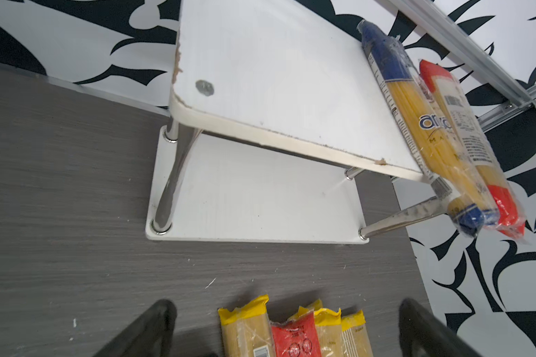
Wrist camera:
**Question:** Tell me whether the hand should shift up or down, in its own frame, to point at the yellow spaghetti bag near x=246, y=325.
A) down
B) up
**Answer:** A)

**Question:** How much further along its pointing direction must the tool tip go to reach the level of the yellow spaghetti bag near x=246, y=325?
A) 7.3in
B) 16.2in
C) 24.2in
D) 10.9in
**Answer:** A)

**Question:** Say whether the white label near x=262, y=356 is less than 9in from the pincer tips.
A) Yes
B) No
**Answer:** B)

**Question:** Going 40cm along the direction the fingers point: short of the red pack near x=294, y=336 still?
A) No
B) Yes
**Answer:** A)

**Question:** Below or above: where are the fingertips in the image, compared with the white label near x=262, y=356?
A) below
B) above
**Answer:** B)

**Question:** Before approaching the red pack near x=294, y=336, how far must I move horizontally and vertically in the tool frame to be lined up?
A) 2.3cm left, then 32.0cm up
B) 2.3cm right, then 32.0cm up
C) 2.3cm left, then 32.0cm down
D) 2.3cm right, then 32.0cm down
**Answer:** D)

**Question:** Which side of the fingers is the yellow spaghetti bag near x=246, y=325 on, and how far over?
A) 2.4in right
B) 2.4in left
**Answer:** B)

